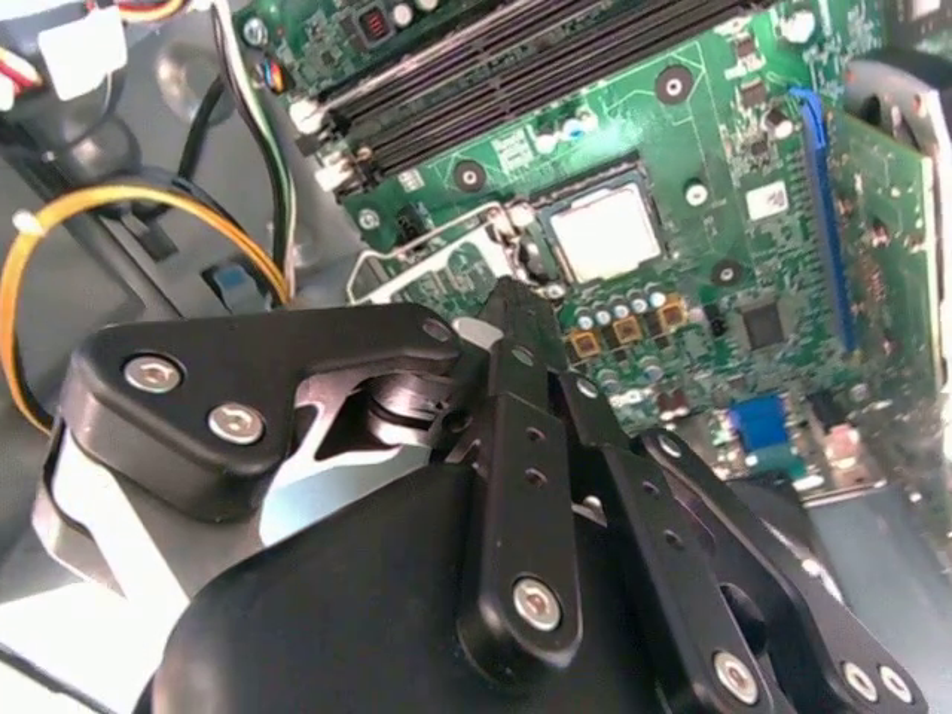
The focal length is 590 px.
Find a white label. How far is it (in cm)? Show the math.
Pixel: (768, 200)
Edges: (748, 207), (786, 195)
Apparent span = sqrt((786 - 748)^2 + (207 - 195)^2) = 40 px
Physical span ≈ 1.3 cm
Depth = focal length * physical span / apparent span = 590 * 1.3 / 40 = 19.2 cm
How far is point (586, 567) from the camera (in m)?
0.08
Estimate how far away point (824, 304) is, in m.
0.23
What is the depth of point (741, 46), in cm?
18.2
